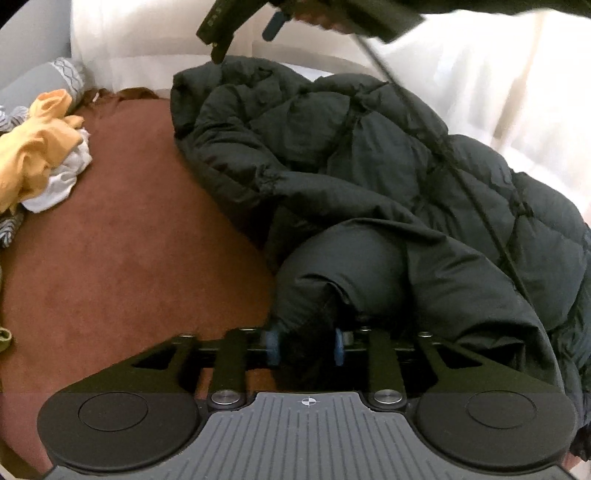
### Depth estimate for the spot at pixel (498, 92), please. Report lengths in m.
0.408 m

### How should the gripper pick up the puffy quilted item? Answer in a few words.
Pinch a fold firmly and lift slowly.

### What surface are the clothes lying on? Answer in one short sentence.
They are lying on a reddish-brown fabric cover, which looks like a bedspread.

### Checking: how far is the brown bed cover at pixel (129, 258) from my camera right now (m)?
0.218 m

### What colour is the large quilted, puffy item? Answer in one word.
Black

